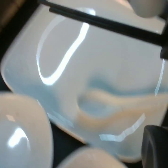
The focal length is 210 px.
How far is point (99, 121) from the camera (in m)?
0.30
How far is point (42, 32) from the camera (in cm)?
32.5
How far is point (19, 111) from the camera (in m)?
0.28
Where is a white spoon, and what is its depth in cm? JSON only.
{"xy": [116, 109], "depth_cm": 30.7}
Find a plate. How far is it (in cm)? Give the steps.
Pixel: (74, 58)
Edges: (11, 44), (164, 114)
Span in pixels = √((164 − 11)² + (114 − 44)²) = 168 px
Real span ≈ 24.7 cm
Depth = focal length × real span / span in pixels = 210 × 24.7 / 168 = 30.9 cm
